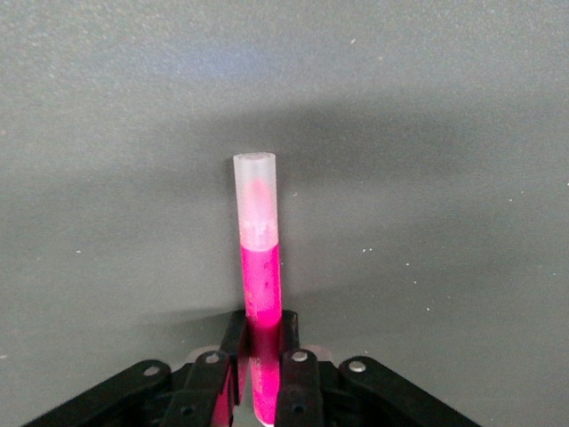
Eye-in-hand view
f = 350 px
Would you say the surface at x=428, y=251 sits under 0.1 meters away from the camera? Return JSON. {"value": false}
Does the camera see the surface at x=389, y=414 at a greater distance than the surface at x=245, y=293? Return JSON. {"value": false}
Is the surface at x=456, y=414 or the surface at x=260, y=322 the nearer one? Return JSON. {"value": "surface at x=456, y=414"}
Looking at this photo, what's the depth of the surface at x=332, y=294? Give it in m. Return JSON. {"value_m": 0.159}
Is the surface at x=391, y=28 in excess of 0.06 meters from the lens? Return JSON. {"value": true}
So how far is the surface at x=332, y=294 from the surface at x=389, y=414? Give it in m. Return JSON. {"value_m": 0.069}
